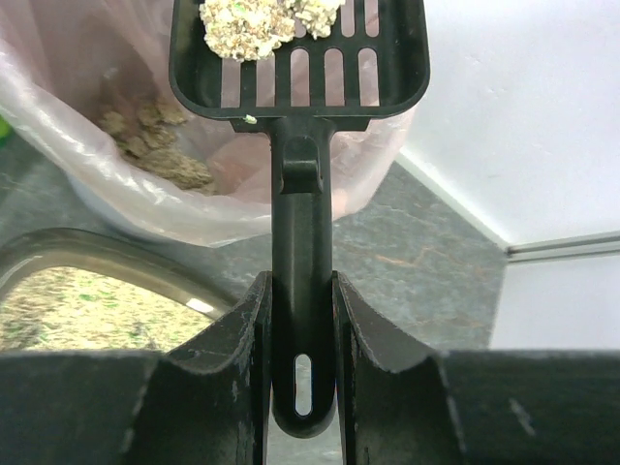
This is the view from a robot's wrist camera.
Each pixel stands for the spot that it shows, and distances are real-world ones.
The straight-line distance between point [355, 15] and point [123, 346] is 36.6 centimetres.
The straight-line distance between point [150, 98] and point [342, 139] is 26.8 centimetres.
The straight-line distance between point [437, 385] and point [356, 156] is 20.9 centimetres.
In the comparison between point [342, 139] and point [437, 385], the closer to the camera is point [437, 385].
Seen from the camera, point [356, 156] lies at a depth of 23.8 centimetres.
